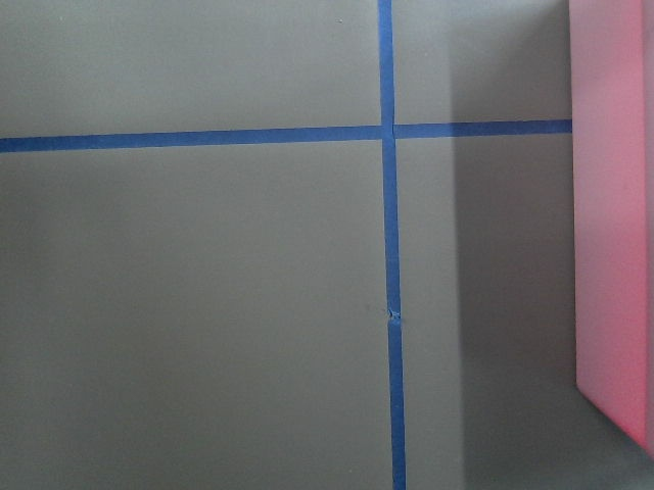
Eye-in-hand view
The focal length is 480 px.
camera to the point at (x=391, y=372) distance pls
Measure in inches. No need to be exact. 14 in
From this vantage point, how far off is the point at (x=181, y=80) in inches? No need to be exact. 13 in
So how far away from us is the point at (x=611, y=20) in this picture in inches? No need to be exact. 11 in
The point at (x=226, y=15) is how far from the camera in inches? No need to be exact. 13 in
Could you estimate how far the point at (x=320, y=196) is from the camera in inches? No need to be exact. 14 in
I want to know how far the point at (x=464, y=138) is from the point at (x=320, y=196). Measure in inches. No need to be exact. 4 in
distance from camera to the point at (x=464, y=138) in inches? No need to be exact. 14 in
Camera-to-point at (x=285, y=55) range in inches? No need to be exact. 13 in
